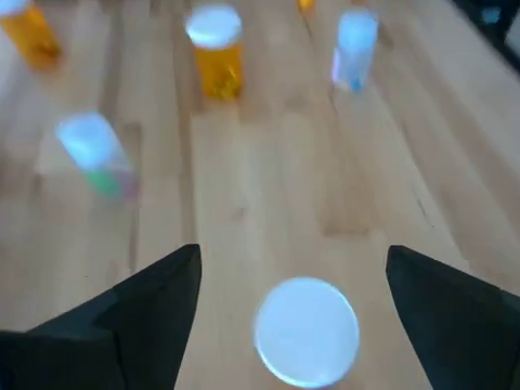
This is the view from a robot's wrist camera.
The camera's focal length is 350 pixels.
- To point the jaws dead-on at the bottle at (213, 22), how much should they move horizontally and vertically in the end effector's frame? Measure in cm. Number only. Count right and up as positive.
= (-5.3, 9.4)
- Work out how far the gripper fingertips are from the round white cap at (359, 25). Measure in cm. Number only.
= 25.4
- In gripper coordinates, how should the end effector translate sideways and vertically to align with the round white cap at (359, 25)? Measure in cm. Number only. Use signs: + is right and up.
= (6.8, 9.2)
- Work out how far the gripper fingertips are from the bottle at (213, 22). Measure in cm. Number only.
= 24.9
